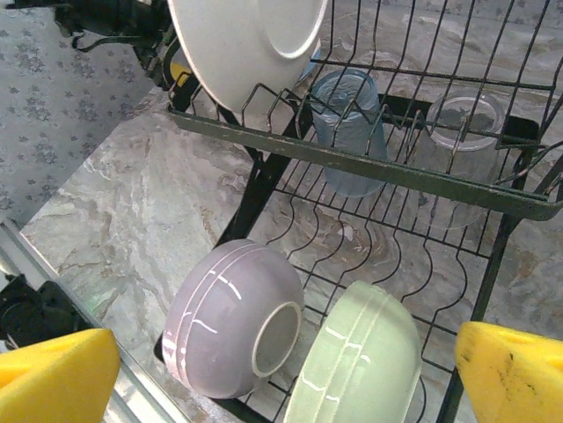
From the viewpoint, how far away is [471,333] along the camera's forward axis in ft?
0.285

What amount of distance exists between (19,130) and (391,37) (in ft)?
2.234

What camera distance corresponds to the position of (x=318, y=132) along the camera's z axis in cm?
37.1

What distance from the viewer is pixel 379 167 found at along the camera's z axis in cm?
19.7

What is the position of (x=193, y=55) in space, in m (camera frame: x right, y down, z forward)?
(-0.051, -0.088, 0.193)

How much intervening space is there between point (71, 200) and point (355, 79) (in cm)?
55.6

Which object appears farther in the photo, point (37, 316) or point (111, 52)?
point (111, 52)

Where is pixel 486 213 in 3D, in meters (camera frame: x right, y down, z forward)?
(0.242, 0.002, 0.405)

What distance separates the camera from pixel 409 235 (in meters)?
0.423

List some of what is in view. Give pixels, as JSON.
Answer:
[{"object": "clear cup", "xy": [457, 145]}]

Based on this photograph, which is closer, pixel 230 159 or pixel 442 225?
pixel 442 225

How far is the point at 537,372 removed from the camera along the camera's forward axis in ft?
0.214

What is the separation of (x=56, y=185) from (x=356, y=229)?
0.628 m

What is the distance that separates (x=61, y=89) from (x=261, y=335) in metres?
0.625

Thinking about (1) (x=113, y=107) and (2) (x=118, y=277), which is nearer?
(2) (x=118, y=277)

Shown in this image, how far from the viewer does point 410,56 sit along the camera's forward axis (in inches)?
21.85

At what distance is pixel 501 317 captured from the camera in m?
0.356

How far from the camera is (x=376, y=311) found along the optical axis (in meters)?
0.253
